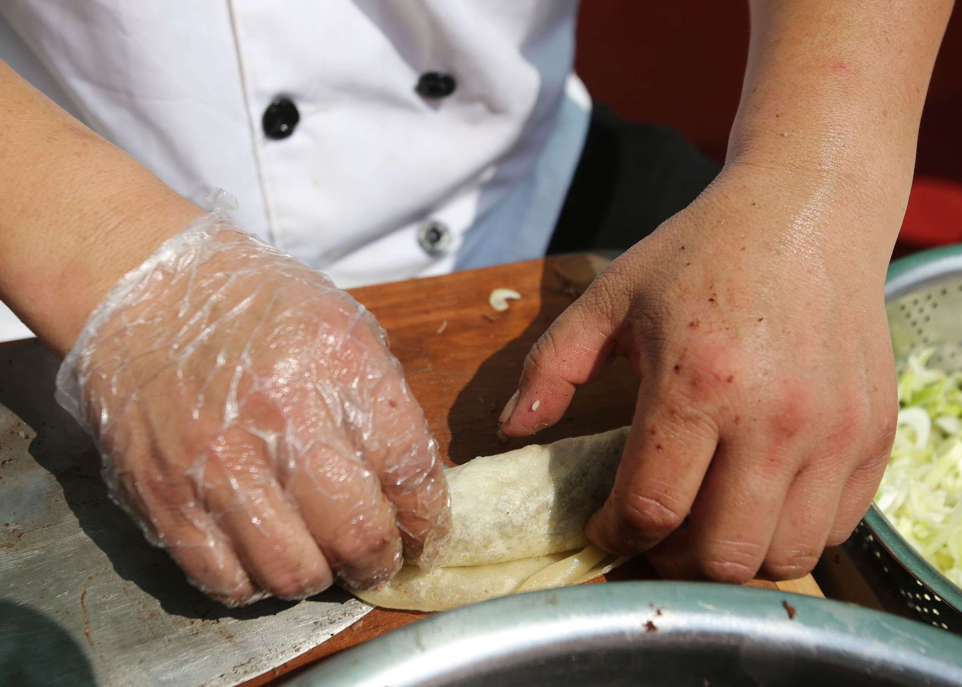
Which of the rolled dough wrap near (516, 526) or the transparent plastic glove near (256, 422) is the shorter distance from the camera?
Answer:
The nearer one is the transparent plastic glove.
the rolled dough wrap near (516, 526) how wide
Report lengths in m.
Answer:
I'd say 0.059 m.
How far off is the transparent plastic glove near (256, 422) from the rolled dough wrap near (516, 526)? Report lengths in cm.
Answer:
Around 11.7 cm.
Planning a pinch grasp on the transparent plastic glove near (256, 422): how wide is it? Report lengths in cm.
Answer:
roughly 12.1 cm
